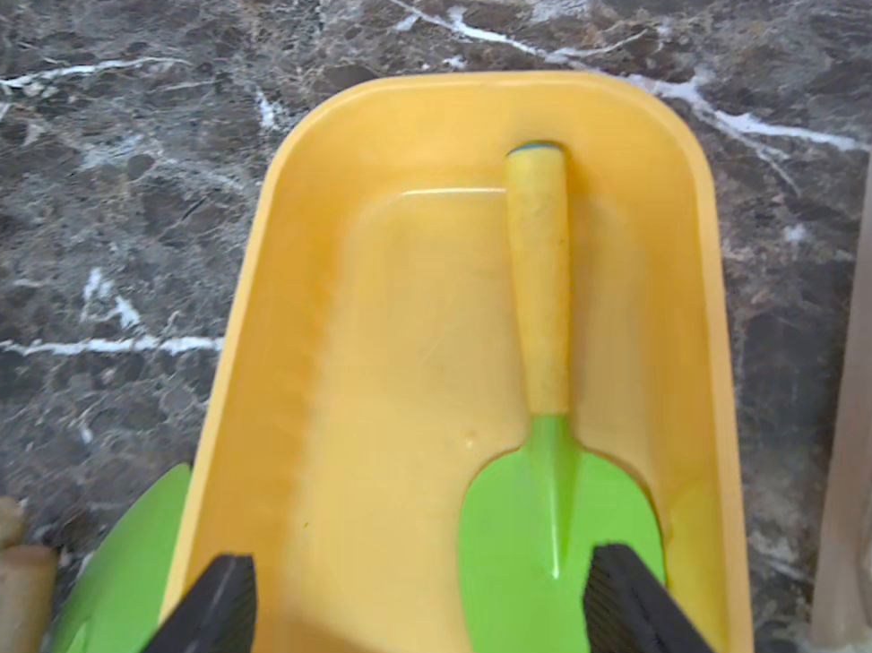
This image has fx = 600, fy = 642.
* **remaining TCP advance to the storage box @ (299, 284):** 6.2 in.
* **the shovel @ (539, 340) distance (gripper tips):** 5.9 in.
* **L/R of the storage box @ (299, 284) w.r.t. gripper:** Left.
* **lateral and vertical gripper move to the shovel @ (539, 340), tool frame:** Right by 2.0 in, down by 1.9 in.
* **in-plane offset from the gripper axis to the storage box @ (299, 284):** Left by 1.9 in, down by 1.5 in.
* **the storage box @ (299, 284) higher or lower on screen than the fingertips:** Higher.
